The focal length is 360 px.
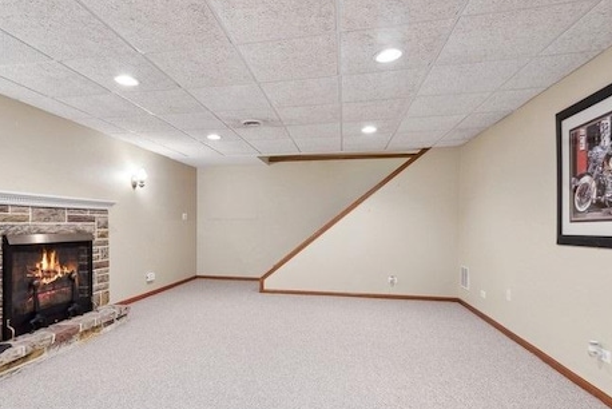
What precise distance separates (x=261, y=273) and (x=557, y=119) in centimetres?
557

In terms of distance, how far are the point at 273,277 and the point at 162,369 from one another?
11.5 feet

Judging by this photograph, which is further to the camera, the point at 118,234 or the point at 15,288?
the point at 118,234

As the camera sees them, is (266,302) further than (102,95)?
Yes

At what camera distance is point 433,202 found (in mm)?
5964

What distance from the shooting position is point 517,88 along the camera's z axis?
347 cm

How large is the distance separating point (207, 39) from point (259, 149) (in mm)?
3370

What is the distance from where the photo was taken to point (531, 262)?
12.4 feet

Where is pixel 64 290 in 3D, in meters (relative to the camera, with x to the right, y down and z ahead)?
(-2.69, 0.96, 3.59)

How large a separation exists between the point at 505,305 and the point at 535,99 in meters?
2.18

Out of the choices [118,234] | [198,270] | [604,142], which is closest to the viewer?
[604,142]

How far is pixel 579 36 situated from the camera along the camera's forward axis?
256 cm

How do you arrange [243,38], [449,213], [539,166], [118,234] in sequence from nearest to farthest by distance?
1. [243,38]
2. [539,166]
3. [118,234]
4. [449,213]

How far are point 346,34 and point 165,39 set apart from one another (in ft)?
3.74

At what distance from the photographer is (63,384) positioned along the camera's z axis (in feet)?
7.93

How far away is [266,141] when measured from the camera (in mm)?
5085

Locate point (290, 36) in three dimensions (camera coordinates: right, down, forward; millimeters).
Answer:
(-118, -1043, 2293)

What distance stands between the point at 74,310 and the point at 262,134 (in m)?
3.09

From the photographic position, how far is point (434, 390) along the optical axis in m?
2.69

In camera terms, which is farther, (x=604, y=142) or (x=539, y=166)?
(x=539, y=166)

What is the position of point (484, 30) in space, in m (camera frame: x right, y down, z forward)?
(1.04, -1.04, 2.37)

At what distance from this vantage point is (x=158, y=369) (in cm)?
278

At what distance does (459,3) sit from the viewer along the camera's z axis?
2.07 meters
